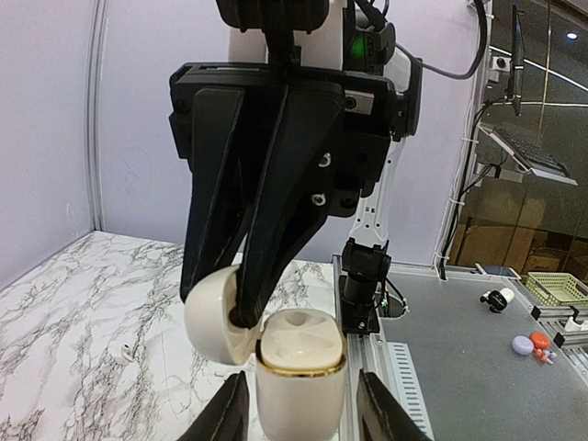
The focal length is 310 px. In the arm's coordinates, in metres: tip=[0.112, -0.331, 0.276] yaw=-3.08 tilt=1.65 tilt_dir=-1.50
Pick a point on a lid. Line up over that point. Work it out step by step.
Lid: pixel (213, 317)
Going straight down, the gripper lands at: (302, 388)
Offset right in the image ≈ -0.026 m
Offset up in the image ≈ -0.006 m, after correcting for the viewing angle (in raw pixels, the point is above the landing spot)
Image right, in the arm's axes = (cos(yaw), sin(yaw)) = (cos(-3.08), sin(-3.08)) = (-0.998, -0.062)
Image up, in the arm's axes = (-sin(yaw), cos(yaw)) = (0.062, -0.998)
Move = offset right × image right + offset up × image up = -0.026 × (-0.998, -0.062) + (-0.006) × (0.062, -0.998) = (0.026, 0.008) m
Goal = tip + move = (0.112, -0.331) + (0.026, 0.008) = (0.138, -0.323) m
Length of the move = √(0.026² + 0.008²) = 0.027 m
Lined up already (within 0.02 m)? 0.027 ≥ 0.02, so no
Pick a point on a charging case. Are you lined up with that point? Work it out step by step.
Charging case: pixel (299, 367)
Going straight down, the gripper lands at: (302, 388)
Offset right in the image ≈ -0.004 m
Offset up in the image ≈ -0.016 m, after correcting for the viewing angle (in raw pixels, the point is above the landing spot)
Image right, in the arm's axes = (cos(yaw), sin(yaw)) = (cos(-3.08), sin(-3.08)) = (-0.998, -0.062)
Image up, in the arm's axes = (-sin(yaw), cos(yaw)) = (0.062, -0.998)
Move = offset right × image right + offset up × image up = -0.004 × (-0.998, -0.062) + (-0.016) × (0.062, -0.998) = (0.003, 0.016) m
Goal = tip + move = (0.112, -0.331) + (0.003, 0.016) = (0.115, -0.315) m
Length of the move = √(0.003² + 0.016²) = 0.016 m
Lined up (within 0.02 m)? 0.016 < 0.02, so yes
